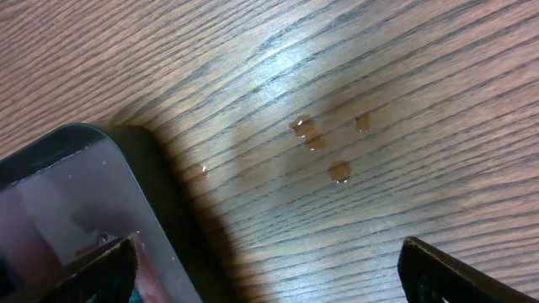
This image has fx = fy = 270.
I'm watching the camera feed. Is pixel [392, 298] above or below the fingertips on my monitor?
Below.

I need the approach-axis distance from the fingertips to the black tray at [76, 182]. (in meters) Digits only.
0.090

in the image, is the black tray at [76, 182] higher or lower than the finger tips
Higher.

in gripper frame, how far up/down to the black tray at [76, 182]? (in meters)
0.028 down

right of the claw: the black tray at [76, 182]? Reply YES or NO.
NO.

